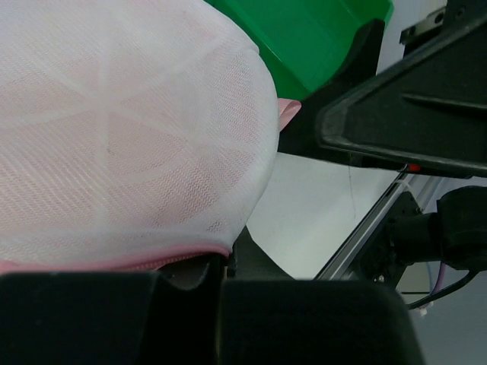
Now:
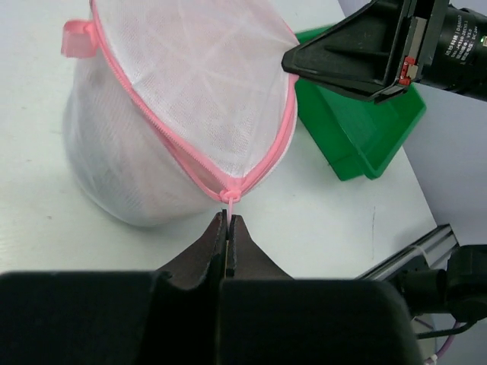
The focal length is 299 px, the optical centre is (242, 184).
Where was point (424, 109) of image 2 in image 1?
[392, 8]
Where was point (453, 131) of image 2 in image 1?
hidden
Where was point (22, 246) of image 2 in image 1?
out of view
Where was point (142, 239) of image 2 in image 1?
hidden
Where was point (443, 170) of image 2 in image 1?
hidden
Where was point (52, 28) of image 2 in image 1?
out of view
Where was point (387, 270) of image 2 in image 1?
[372, 224]
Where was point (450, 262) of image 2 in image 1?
[442, 209]
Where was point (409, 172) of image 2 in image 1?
hidden
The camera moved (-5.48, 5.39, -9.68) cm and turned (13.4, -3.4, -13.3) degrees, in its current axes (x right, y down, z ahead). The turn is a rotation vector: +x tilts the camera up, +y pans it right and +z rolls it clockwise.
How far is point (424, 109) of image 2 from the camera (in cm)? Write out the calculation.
Same point in image 1: (392, 8)
Lens distortion: small
Without the rotation = (392, 8) rotated by (-13.4, 3.4, 13.3) degrees = (427, 125)
Disparity in y = 125 - 109 = 16 px
Pixels from centre = 125 - 184 = -59 px
Depth = (focal length * move down - pixels from centre * move ahead) / disparity = (299 * 5.39 - (-59) * (-9.68)) / 16 = (1611.61 - 571.12) / 16 = 1040.49 / 16 = 65.0 cm
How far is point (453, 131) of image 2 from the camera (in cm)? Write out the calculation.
Same point in image 1: hidden, so can't triangulate
Depth ~ 63.3 cm
